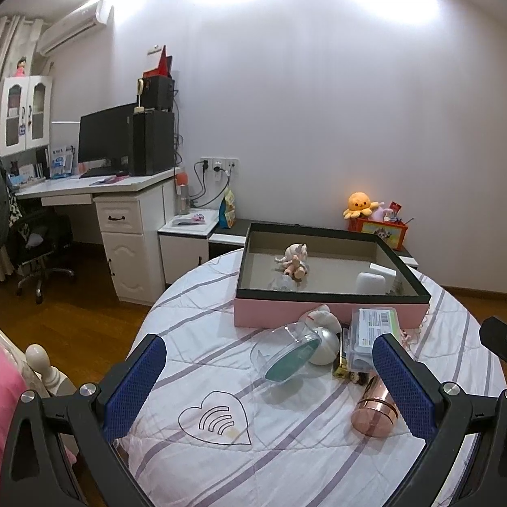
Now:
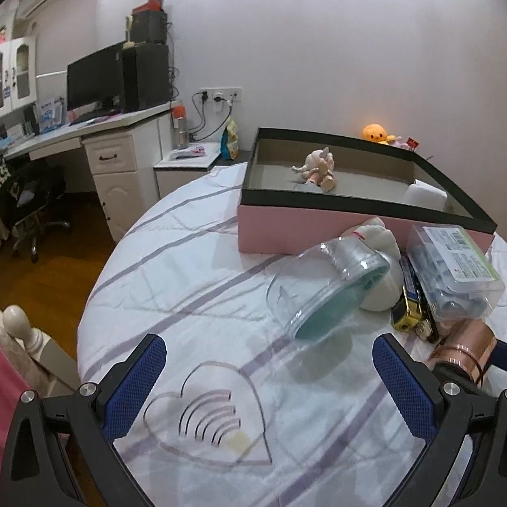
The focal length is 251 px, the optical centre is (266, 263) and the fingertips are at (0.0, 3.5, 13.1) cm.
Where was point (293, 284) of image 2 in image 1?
[267, 348]
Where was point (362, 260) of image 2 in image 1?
[306, 335]
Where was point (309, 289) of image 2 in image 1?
[272, 352]
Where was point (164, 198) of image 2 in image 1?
[179, 279]
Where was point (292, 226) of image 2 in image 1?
[269, 311]
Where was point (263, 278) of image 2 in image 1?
[249, 343]
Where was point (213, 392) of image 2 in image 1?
[218, 406]
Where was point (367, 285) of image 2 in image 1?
[311, 349]
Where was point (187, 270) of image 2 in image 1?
[201, 338]
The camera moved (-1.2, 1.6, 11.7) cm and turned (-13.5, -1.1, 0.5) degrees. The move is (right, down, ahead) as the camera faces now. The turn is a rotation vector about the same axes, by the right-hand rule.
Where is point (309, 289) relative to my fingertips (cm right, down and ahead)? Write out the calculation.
In image 1: (272, 352)
Lens distortion: small
With the camera's turn undone = (272, 352) rotated by (13.5, 1.1, -0.5) degrees = (277, 289)
Parallax in x = 277 - 309 = -32 px
Pixels from centre = 277 - 266 = 11 px
Depth = (focal length * move right - pixels from centre * move ahead) / parallax = (251 * (-1.2) - 11 * 11.7) / (-32) = (-301.2 - 128.7) / (-32) = -429.9 / (-32) = 13.4 cm
Right of the camera = (x - centre x) * depth / focal length = (309 - 266) * 13.4 / 251 = 2.3 cm
Down from the camera = (y - centre y) * depth / focal length = (289 - 263) * 13.4 / 251 = 1.4 cm
From the fingertips = (right, down, depth) - fingertips = (2.3, 1.4, 13.4) - (0.0, 3.5, 13.1) = (2.3, -2.1, 0.3) cm
Between the fingers? no
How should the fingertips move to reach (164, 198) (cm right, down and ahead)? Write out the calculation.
In image 1: (179, 279)
Lens distortion: too large to triangulate
Depth ~ 28.9 cm
Right of the camera ~ -12.9 cm
Down from the camera ~ -8.1 cm
From the fingertips = (right, down, depth) - fingertips = (-12.9, -8.1, 28.9) - (0.0, 3.5, 13.1) = (-12.9, -11.6, 15.8) cm
Between the fingers? no
